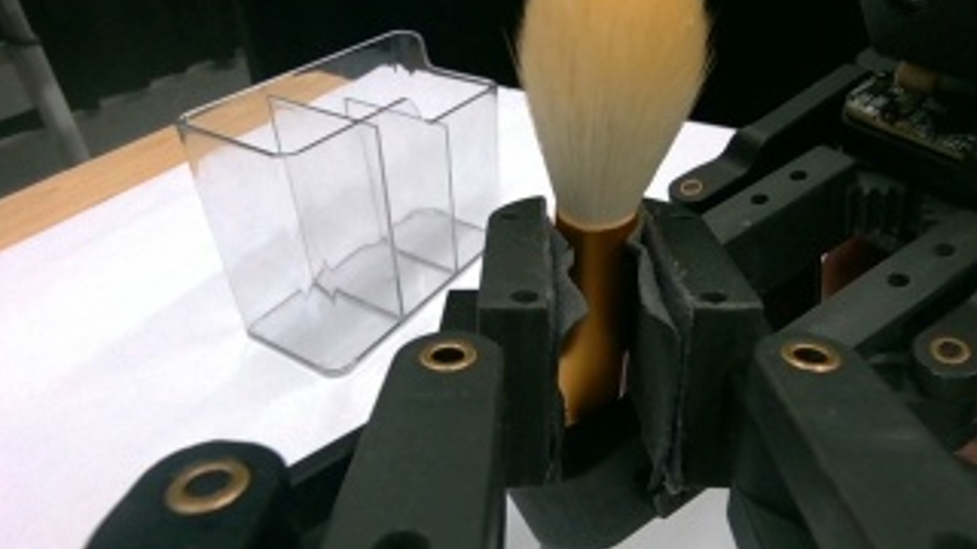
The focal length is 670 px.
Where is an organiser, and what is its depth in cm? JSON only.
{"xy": [343, 157], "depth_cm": 23.4}
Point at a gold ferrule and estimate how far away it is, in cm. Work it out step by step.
Location: (590, 367)
Endpoints: (596, 230), (596, 407)
Span in the image = 407 - 230 = 177 px
Real span ≈ 2.7 cm
Distance from the camera = focal length * real span / span in the image = 670 * 2.7 / 177 = 10.2 cm
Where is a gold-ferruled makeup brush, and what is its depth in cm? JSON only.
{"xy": [612, 53], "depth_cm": 8.6}
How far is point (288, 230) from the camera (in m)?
0.236
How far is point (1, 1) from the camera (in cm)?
137.5
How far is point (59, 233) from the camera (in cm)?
36.1
